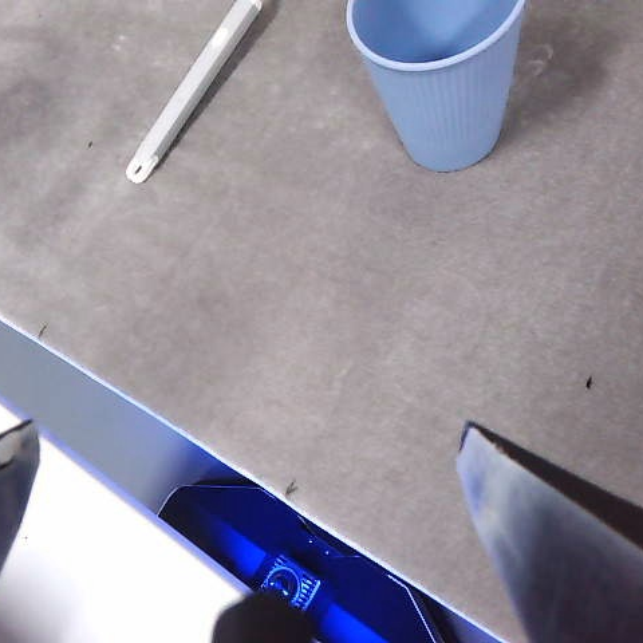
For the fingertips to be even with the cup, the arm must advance 19.7 centimeters.
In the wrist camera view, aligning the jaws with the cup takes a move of 9.6 centimeters right and 6.5 centimeters up.
